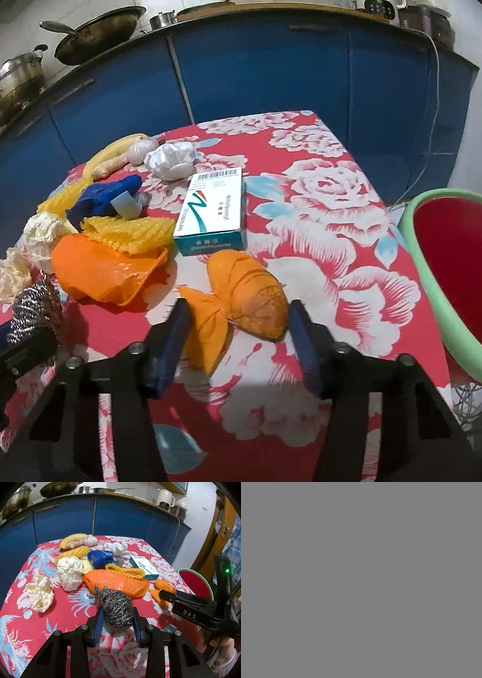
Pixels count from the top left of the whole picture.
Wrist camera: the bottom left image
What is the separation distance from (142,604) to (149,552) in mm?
270

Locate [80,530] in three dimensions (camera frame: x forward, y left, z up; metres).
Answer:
(0.466, 0.237, 0.336)

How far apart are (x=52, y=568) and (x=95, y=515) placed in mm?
442

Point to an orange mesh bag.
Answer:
(114,582)

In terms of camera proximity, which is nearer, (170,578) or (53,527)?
(170,578)

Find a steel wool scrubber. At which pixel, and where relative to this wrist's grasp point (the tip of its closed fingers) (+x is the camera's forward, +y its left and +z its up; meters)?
(116, 607), offset (-0.022, 0.003, 0.009)

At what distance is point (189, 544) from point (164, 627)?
53.81 inches

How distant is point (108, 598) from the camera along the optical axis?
118mm

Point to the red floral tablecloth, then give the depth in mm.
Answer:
[45,620], 117 mm

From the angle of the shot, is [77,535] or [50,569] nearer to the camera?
[50,569]

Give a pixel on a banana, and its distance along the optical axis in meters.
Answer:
(72,539), 0.303 meters

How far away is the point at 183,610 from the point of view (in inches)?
4.00

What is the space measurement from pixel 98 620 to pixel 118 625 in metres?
0.026

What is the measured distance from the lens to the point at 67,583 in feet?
0.480

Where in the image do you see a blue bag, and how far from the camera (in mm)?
[100,558], 174 mm

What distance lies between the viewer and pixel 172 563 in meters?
1.294

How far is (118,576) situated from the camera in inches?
6.69

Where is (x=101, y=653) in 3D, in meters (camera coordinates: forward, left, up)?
(0.106, 0.025, -0.098)

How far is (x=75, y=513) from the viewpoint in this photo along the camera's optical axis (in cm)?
36.8

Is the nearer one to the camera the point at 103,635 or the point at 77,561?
the point at 103,635

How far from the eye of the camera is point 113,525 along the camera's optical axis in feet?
1.764

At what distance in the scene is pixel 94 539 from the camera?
30.3 cm
